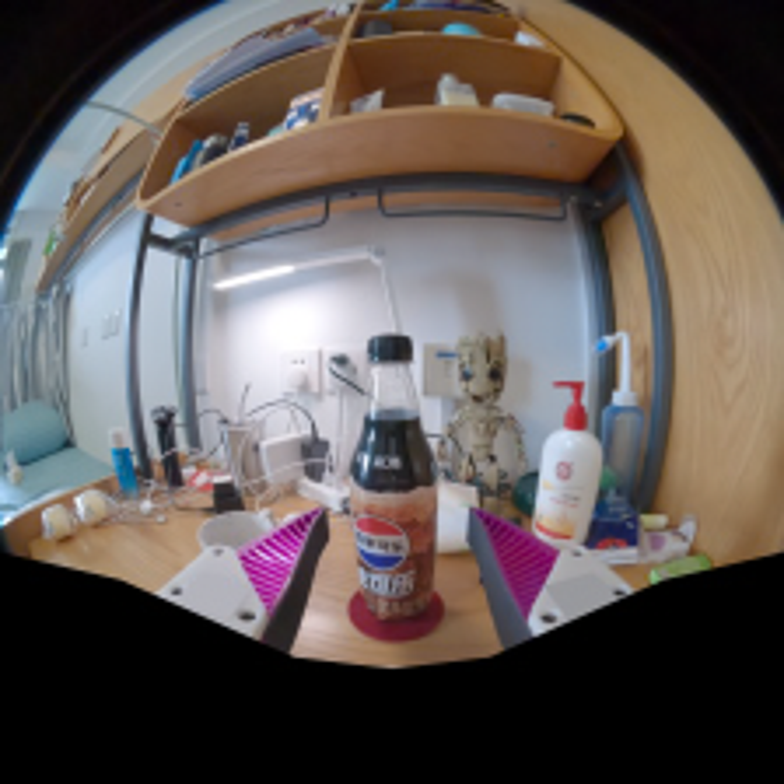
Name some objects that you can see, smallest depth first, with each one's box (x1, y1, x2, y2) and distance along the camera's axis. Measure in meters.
1. dark soda bottle: [350, 336, 438, 620]; 0.180 m
2. red round coaster: [346, 592, 444, 640]; 0.229 m
3. blue box: [584, 497, 640, 564]; 0.265 m
4. white bowl: [196, 511, 276, 550]; 0.271 m
5. white pump bottle: [532, 382, 602, 546]; 0.283 m
6. blue bottle: [595, 332, 644, 504]; 0.326 m
7. wooden robot figurine: [448, 332, 525, 494]; 0.396 m
8. white desk lamp: [214, 248, 402, 332]; 0.465 m
9. white power strip: [298, 476, 350, 511]; 0.471 m
10. white wall socket: [420, 343, 462, 399]; 0.489 m
11. white wall socket: [322, 343, 368, 396]; 0.556 m
12. white wall socket: [280, 350, 322, 396]; 0.573 m

